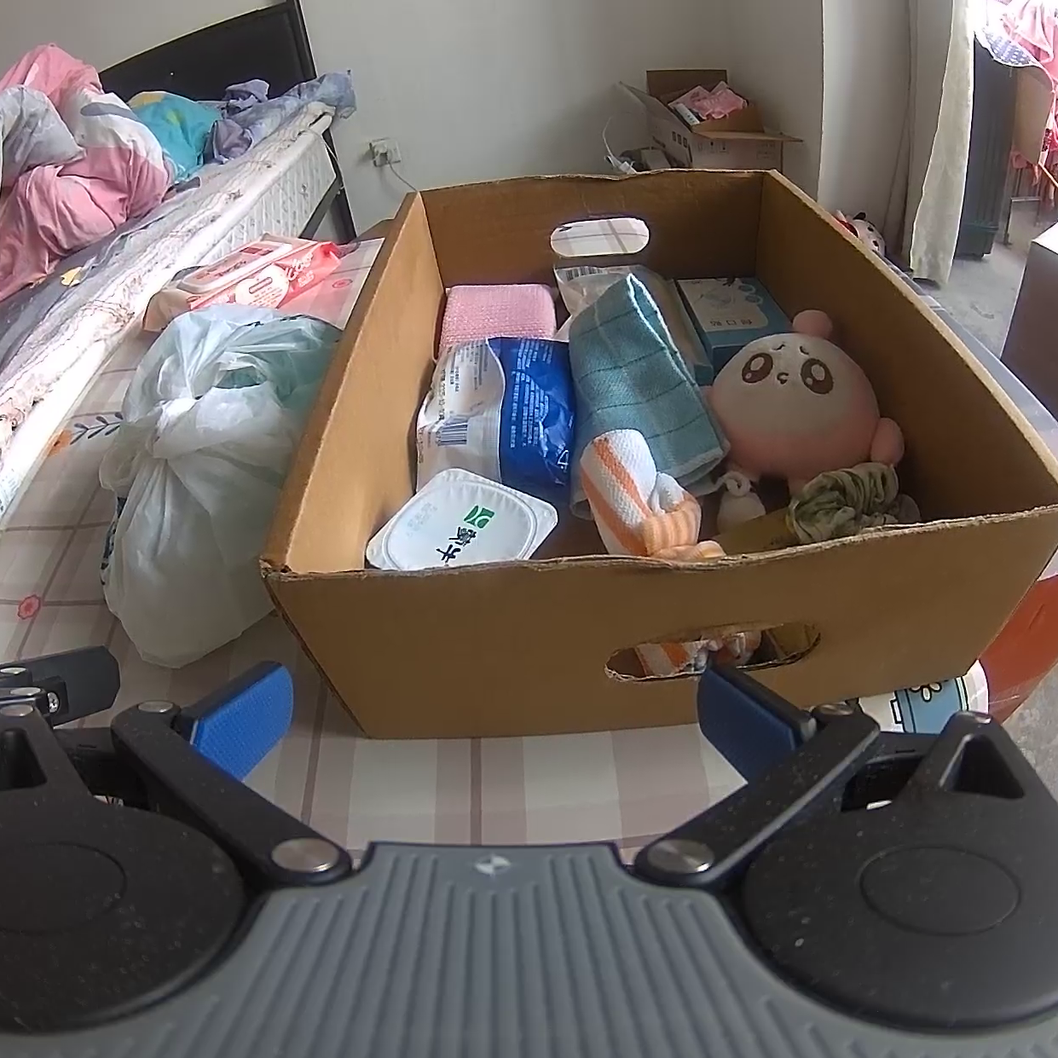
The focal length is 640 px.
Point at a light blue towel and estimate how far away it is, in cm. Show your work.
Location: (633, 378)
Edges: (575, 429), (688, 369)
Apparent size = sqrt((688 - 575)**2 + (429 - 369)**2) = 128 px
Physical size ~ 7.6 cm
Distance from the camera = focal length * physical size / apparent size = 640 * 7.6 / 128 = 38.0 cm
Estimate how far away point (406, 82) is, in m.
1.634
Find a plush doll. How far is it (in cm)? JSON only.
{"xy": [793, 406], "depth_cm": 30.0}
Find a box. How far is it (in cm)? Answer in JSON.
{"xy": [509, 648], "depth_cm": 21.2}
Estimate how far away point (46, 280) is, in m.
0.892
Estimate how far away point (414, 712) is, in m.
0.253
